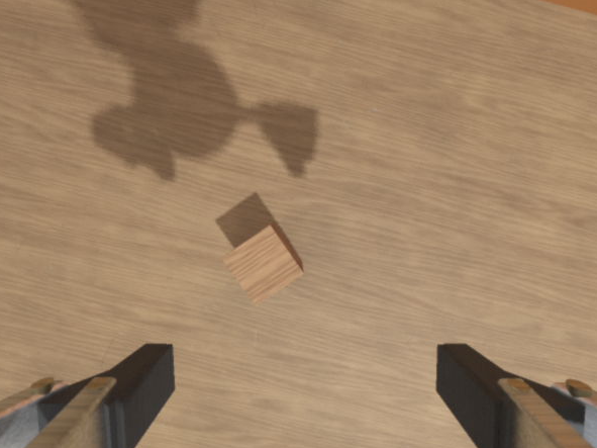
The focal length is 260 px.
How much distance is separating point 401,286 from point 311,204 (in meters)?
0.116

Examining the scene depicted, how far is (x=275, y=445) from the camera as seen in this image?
25.3cm

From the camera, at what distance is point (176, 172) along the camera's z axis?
0.237 m

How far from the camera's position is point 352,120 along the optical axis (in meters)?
0.237

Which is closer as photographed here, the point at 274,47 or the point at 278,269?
the point at 278,269

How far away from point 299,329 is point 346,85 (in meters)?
0.232

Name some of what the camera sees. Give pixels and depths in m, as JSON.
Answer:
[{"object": "cube", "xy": [264, 264], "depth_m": 0.197}]

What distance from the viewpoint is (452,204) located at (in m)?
0.243

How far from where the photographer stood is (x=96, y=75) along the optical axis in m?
0.232

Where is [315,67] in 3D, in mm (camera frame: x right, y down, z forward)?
(15, -142, 234)

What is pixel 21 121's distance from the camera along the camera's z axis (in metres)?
0.233

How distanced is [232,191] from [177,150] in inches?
2.50

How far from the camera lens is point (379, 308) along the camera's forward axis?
24.7cm

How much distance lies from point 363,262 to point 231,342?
0.486 feet

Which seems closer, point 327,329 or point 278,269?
point 278,269

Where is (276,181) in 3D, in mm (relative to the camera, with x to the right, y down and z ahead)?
(-21, -39, 239)

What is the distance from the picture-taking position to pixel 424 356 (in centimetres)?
25.0
